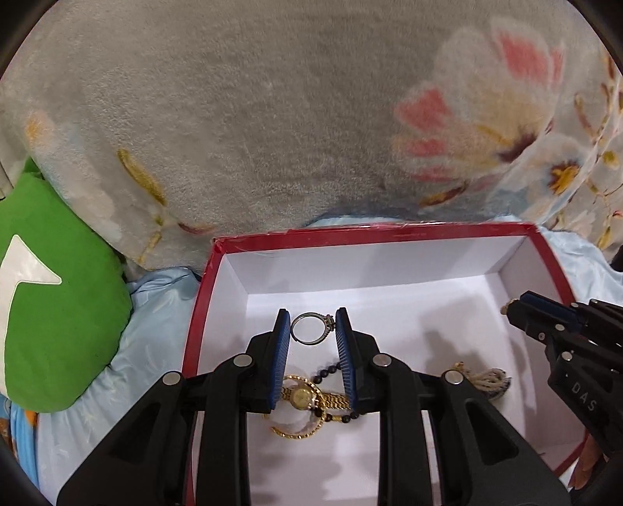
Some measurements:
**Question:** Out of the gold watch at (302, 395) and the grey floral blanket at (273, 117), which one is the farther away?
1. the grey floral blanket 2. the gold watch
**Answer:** 2

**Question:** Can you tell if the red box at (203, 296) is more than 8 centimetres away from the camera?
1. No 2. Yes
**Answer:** 2

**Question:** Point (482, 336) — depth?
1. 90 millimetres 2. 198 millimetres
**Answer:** 2

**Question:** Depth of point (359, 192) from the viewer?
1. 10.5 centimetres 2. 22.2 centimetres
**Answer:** 2

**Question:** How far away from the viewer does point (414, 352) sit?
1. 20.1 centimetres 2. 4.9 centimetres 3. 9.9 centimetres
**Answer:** 1

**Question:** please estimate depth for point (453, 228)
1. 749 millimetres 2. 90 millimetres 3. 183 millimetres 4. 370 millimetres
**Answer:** 3

